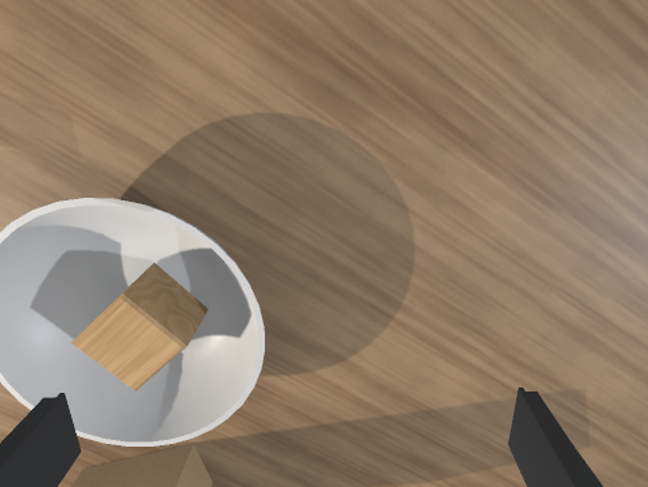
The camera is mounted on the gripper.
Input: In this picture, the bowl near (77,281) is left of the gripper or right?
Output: Left.
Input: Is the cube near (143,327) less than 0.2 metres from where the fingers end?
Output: Yes.
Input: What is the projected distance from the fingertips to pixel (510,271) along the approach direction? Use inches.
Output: 4.9 inches.
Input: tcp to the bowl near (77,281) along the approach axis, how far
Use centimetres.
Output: 11.8 centimetres.
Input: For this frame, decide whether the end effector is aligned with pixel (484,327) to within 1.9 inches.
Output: No.
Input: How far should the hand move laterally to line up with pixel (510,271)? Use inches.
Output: Right by 4.0 inches.
